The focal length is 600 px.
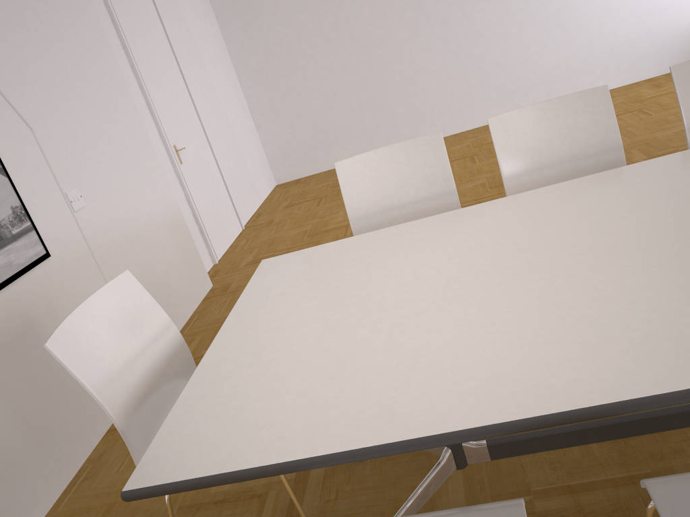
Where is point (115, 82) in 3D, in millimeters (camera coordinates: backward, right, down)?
(-3862, -1483, -1058)

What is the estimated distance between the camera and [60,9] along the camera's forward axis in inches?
137

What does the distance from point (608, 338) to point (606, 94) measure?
4.88ft

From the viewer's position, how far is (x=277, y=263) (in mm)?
2215

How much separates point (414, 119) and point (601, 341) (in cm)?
585

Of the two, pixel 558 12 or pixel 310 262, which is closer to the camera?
pixel 310 262

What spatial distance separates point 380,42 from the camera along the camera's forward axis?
21.4ft

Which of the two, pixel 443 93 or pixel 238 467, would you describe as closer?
pixel 238 467

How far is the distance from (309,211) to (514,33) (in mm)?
2961

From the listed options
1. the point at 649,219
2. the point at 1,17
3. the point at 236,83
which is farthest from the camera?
the point at 236,83

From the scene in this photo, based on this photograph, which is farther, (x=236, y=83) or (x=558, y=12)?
(x=236, y=83)

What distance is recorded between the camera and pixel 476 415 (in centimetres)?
108

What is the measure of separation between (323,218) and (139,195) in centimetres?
185

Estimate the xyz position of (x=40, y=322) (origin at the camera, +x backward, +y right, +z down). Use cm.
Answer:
(-270, -138, 35)

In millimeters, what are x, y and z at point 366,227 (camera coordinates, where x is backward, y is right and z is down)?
(-2583, 95, -78)

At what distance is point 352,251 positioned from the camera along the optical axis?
209 centimetres

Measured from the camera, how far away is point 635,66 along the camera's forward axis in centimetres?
633

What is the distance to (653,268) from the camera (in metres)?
1.36

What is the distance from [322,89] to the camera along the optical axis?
22.2 ft

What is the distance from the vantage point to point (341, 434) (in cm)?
115

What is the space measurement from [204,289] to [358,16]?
3687 millimetres

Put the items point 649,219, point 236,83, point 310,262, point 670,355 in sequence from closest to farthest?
1. point 670,355
2. point 649,219
3. point 310,262
4. point 236,83

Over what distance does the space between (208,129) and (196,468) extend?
478cm
